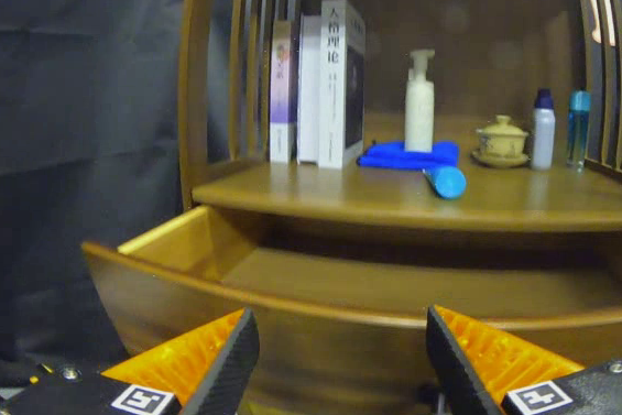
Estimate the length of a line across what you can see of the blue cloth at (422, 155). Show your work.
True size ≈ 14.1 cm
Edge pixels: (361, 155), (458, 155)
Apparent size = 458 − 361 = 97 px
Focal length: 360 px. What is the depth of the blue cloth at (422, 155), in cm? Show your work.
Depth = focal length × true size ÷ apparent size = 360 × 14.1 ÷ 97 = 52.3 cm
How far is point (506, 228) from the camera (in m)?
0.28
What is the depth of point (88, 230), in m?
0.79
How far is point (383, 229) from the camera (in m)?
0.49
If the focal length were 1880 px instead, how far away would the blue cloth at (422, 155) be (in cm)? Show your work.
Depth = focal length × true size ÷ apparent size = 1880 × 14.1 ÷ 97 = 273.3 cm
